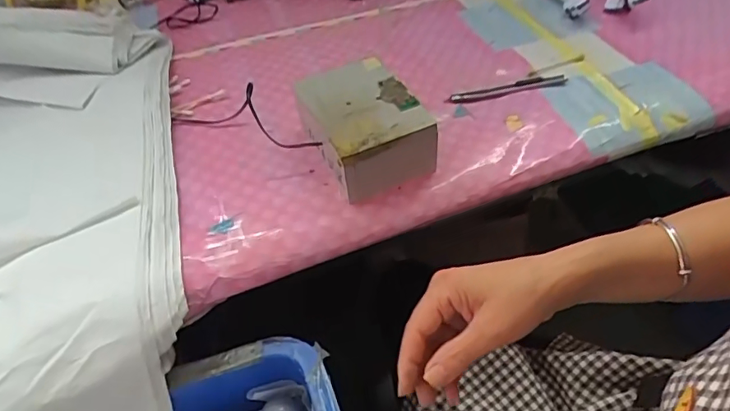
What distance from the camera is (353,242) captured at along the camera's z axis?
442 mm

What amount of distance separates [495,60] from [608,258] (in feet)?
1.034

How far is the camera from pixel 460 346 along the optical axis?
34.0cm

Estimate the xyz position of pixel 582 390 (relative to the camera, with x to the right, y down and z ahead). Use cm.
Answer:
(21.6, 18.4, 50.7)

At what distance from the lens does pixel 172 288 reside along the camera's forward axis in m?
0.405

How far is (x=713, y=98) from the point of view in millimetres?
517

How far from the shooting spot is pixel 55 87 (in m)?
0.575

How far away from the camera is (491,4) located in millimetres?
687

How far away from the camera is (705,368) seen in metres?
0.261

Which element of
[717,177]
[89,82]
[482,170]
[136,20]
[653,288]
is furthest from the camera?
[717,177]

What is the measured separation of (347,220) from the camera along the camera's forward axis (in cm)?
44.5

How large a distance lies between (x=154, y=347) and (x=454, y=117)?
353mm

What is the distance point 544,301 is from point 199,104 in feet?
1.330

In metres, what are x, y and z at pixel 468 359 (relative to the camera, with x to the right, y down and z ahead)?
(0.069, 0.103, 0.340)

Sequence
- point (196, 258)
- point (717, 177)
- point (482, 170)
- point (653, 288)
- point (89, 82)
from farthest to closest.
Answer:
point (717, 177), point (89, 82), point (482, 170), point (196, 258), point (653, 288)

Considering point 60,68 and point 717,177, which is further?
point 717,177

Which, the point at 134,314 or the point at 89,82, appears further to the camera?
the point at 89,82

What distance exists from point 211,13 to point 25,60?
0.226 metres

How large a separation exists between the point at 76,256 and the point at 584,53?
55.9 centimetres

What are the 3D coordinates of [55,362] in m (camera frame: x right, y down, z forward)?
(-0.227, 0.115, 0.375)

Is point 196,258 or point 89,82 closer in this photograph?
point 196,258

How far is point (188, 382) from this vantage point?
41.0 cm
